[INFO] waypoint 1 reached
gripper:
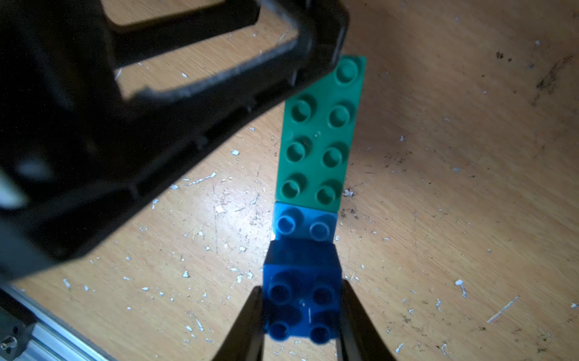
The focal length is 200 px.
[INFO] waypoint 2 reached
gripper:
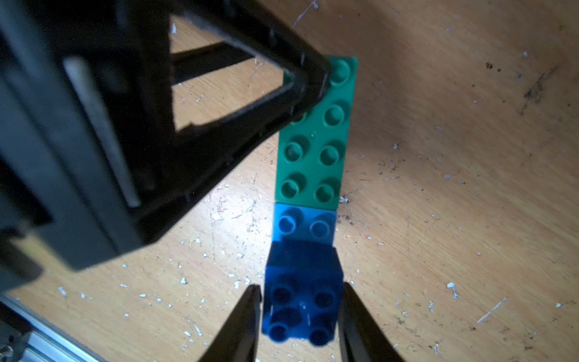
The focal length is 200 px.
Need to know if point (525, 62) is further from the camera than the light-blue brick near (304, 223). yes
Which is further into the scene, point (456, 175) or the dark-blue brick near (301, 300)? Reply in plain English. Point (456, 175), it's more distant.
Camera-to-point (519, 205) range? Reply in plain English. Roughly 6.2 in from the viewpoint.
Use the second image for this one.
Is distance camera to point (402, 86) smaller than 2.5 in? no
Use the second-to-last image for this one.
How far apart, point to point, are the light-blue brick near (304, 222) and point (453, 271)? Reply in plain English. ~6.2 in
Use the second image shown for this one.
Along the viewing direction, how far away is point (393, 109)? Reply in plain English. About 6.1 in from the camera.
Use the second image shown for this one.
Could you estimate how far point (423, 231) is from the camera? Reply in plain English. I'd estimate 6.6 in.
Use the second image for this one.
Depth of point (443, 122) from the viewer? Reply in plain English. 6.0 in, roughly.
